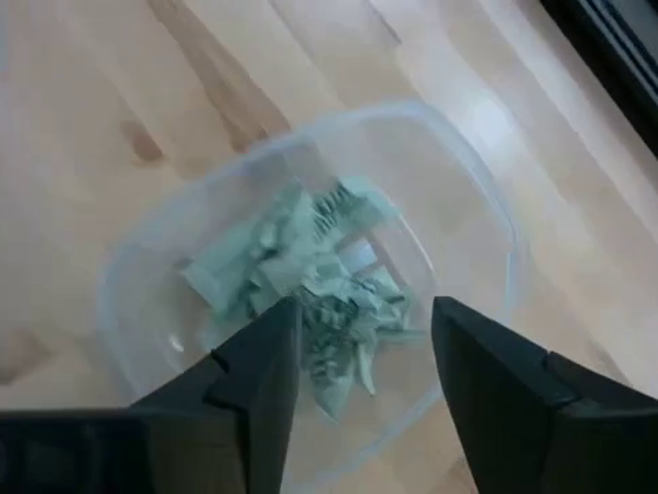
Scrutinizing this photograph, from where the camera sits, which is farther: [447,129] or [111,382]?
[447,129]

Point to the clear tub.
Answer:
(474, 218)

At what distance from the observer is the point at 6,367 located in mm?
143

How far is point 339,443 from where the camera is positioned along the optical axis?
170 millimetres

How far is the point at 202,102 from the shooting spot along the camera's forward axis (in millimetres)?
192

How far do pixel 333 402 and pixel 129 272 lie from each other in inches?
3.48

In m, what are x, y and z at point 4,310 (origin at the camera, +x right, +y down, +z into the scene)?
(-0.107, 0.021, 0.147)

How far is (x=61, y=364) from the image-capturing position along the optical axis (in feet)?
0.487

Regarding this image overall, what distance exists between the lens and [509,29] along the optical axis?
0.906ft

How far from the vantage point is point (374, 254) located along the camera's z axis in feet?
0.653

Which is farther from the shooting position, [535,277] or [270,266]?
[535,277]

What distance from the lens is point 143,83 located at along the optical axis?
186 millimetres

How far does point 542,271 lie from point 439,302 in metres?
0.152

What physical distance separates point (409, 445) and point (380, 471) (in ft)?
0.052

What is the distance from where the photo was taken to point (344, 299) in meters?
0.161

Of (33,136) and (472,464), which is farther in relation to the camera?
(33,136)

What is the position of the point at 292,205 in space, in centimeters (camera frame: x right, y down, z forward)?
(-1.3, -1.6, 16.7)

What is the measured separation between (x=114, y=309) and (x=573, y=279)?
220 millimetres
